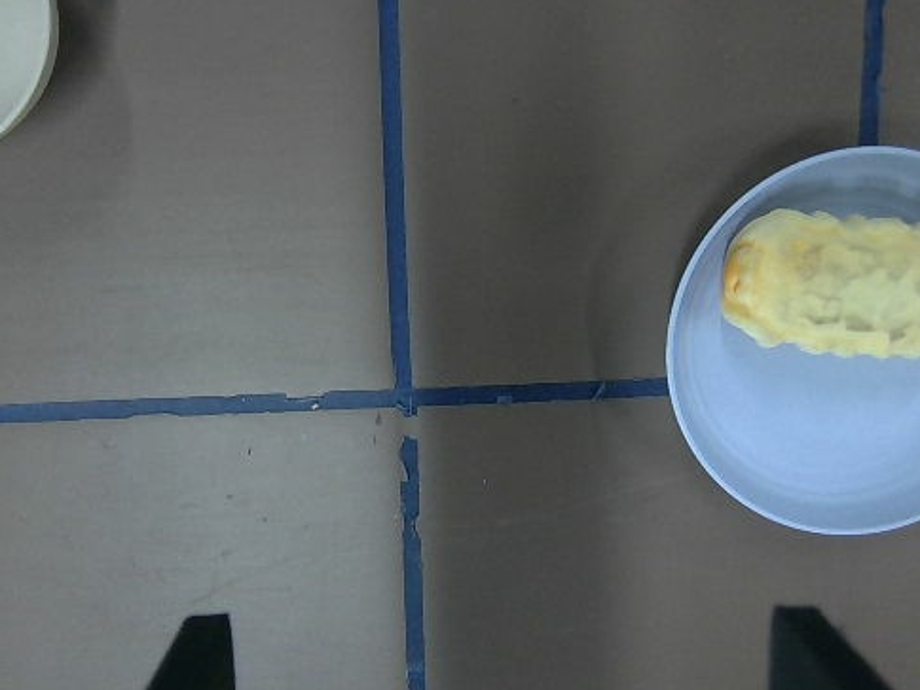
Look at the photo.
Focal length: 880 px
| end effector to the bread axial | 26.4cm |
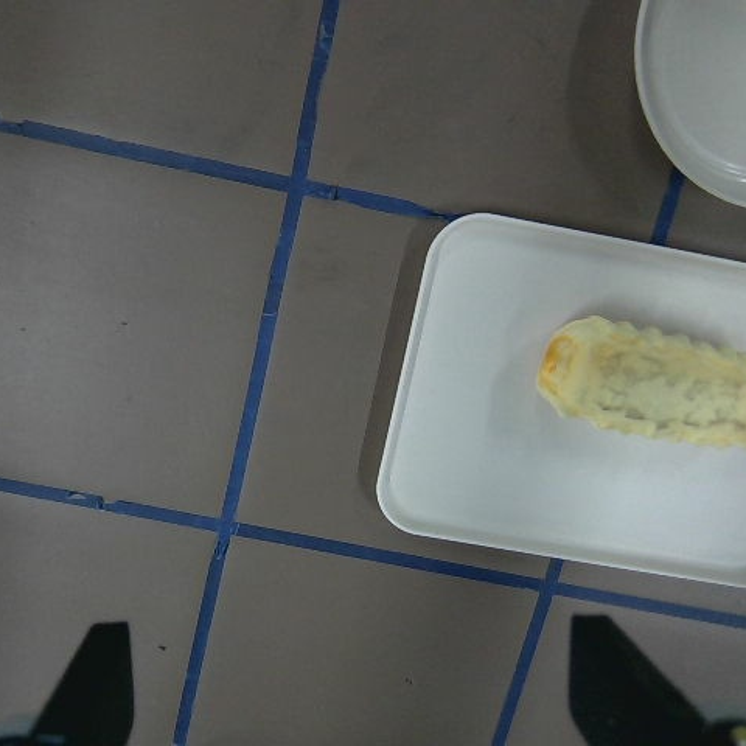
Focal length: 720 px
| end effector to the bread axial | 28.9cm |
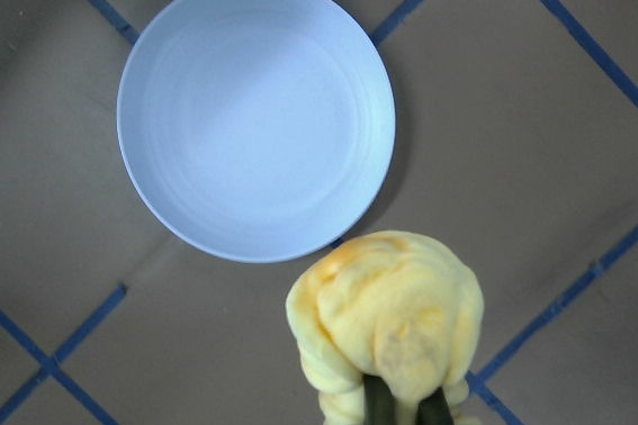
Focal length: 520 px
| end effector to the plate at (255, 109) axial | 24.8cm |
